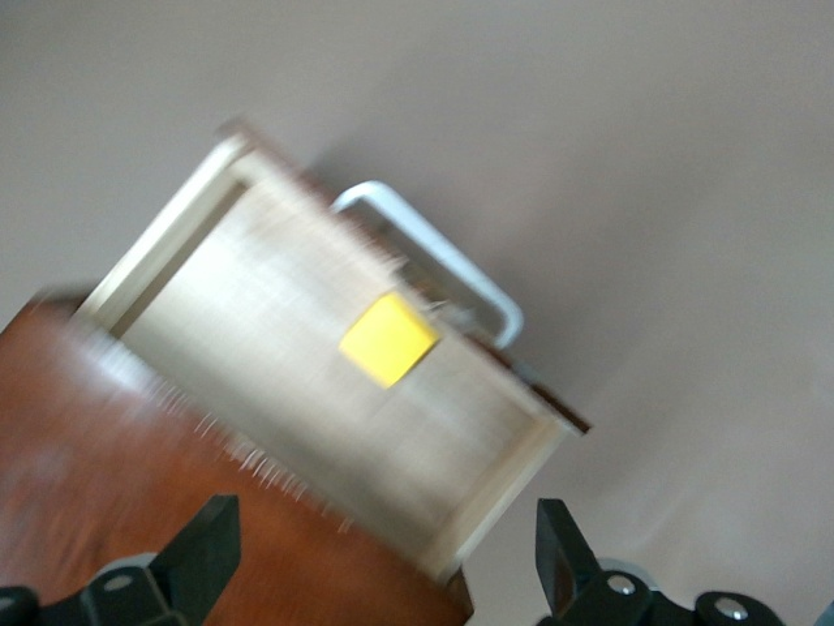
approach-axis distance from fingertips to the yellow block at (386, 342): 22 cm
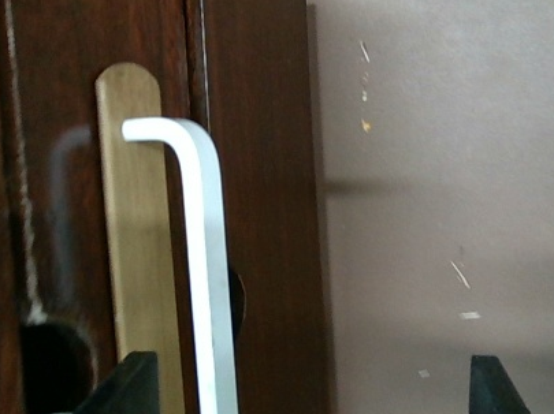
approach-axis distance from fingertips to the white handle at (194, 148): 2 cm
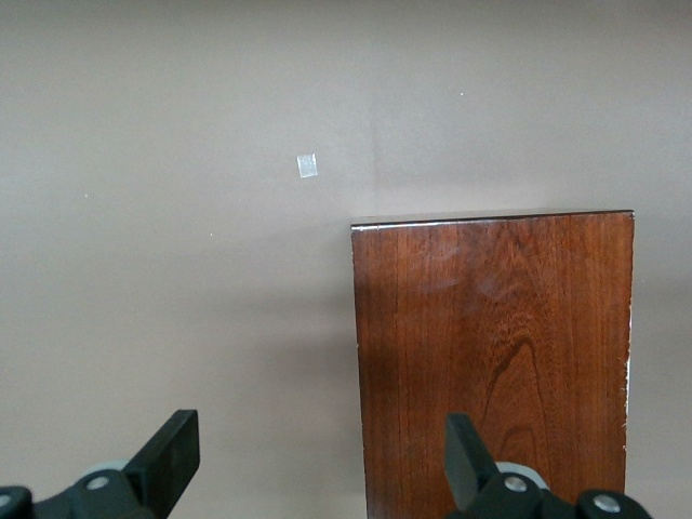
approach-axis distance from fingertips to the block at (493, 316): 22 cm
